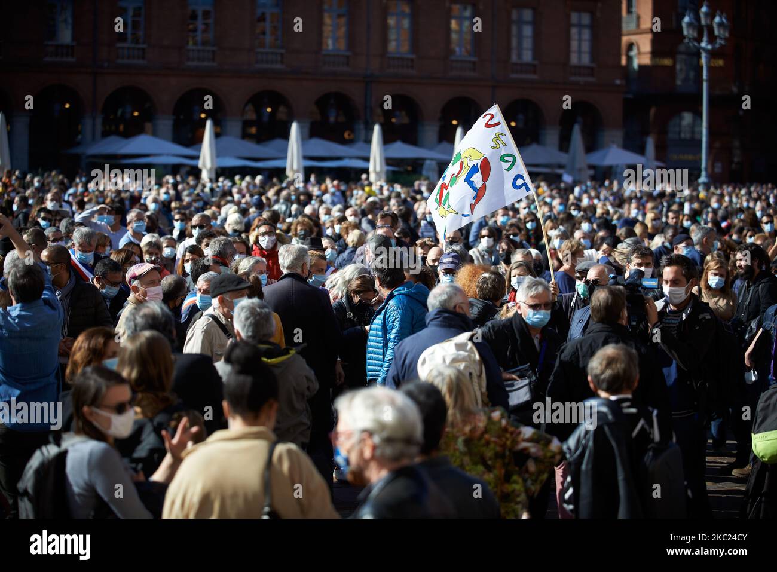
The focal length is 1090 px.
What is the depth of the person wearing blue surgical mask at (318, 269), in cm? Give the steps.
Edge pixels: (317, 250), (318, 287)
Physical size ≈ 31.4 cm
Size in pixels = √((318 - 317)² + (287 - 250)²) = 37 px
Distance = focal length × physical size / size in pixels = 1090 × 31.4 / 37 = 925.0 cm
